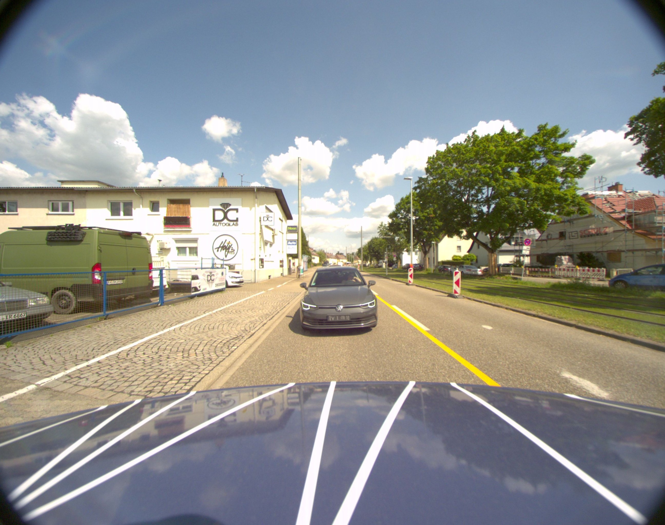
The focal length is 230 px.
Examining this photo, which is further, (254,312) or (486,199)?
(486,199)

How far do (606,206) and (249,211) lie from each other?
38.0 meters

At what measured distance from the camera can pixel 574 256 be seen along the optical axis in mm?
28369

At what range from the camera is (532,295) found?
11.7m

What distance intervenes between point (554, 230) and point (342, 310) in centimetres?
3959

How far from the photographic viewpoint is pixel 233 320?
685 cm

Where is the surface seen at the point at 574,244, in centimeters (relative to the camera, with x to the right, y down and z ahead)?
(2928, -248, 2838)

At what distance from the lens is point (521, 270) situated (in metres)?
32.0

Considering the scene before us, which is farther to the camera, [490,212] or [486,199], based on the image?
[486,199]

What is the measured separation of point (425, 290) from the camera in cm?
1437

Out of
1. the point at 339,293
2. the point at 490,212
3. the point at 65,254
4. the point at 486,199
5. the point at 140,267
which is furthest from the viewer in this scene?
the point at 486,199

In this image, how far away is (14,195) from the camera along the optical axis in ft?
58.9

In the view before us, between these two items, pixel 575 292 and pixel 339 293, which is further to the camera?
pixel 575 292

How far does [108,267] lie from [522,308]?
44.9ft

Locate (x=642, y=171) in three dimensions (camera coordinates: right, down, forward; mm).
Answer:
(14067, -4286, 10657)

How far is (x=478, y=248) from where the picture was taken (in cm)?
4745

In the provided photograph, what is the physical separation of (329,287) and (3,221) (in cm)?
2771

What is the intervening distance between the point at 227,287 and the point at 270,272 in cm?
687

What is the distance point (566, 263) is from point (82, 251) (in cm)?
3782

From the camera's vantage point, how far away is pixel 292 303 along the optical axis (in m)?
9.91

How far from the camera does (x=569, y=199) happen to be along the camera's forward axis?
1739 cm

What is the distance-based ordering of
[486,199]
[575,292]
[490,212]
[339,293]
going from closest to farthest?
[339,293] < [575,292] < [490,212] < [486,199]

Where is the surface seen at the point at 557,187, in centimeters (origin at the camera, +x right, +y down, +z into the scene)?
(1718, -596, 1796)
